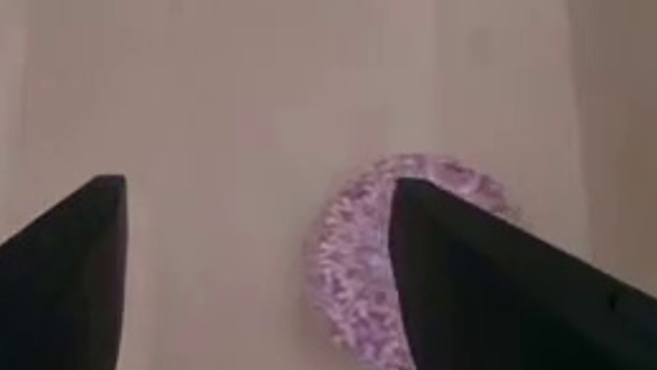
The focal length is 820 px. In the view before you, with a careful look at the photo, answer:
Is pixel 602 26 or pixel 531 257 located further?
pixel 602 26

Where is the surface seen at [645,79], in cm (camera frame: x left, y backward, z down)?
(-10.7, -30.0, -3.7)

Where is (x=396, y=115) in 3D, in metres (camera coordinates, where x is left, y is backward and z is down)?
(-0.022, -0.281, -0.024)

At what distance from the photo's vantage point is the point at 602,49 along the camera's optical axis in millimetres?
299

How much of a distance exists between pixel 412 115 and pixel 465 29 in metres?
0.04

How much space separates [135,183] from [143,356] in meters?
0.05

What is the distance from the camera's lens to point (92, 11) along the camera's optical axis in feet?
0.88

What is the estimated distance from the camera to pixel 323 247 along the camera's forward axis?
23.8 centimetres

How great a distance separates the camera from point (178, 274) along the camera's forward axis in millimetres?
259

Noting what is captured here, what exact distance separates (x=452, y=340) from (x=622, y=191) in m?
0.22

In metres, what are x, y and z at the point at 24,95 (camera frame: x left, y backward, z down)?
(0.100, -0.259, -0.029)

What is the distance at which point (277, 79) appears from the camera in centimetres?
27.6

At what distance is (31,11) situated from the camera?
0.26m

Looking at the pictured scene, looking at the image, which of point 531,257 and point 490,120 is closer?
point 531,257

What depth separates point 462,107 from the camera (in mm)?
286

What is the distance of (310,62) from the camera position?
27.9 centimetres

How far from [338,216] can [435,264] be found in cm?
14.7

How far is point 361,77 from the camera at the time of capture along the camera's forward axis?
0.28 metres

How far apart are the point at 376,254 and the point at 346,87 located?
67 mm

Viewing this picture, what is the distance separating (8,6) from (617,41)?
21.1 centimetres
